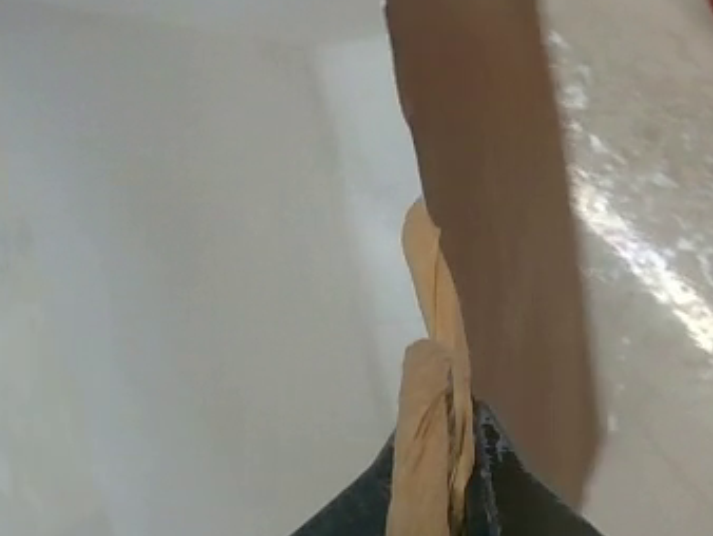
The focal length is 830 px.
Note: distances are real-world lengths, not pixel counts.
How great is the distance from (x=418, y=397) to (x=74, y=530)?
0.300m

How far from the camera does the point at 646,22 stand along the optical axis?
41.4 cm

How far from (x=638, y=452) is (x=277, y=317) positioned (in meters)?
0.199

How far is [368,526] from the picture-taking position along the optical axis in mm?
87

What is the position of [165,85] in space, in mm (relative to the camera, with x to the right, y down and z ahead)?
(-82, -80, 382)

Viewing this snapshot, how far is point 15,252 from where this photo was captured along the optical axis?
0.364 m

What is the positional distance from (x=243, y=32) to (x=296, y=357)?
0.499ft

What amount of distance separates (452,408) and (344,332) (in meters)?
0.312

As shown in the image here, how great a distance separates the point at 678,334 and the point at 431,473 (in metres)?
0.351

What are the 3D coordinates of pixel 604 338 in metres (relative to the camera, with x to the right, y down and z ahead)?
(0.129, 0.037, 0.421)

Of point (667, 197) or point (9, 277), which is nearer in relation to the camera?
point (9, 277)

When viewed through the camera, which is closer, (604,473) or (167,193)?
(167,193)

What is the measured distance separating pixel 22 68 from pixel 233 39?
0.089m

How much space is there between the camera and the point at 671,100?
413mm

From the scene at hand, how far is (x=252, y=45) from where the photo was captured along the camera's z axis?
0.397 meters

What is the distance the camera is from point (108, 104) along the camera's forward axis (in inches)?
14.70

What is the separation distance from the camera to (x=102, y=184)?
1.225ft

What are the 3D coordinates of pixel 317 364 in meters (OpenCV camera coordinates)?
(-0.018, 0.047, 0.412)

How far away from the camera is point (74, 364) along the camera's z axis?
1.209 feet

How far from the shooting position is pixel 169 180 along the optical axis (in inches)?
15.11
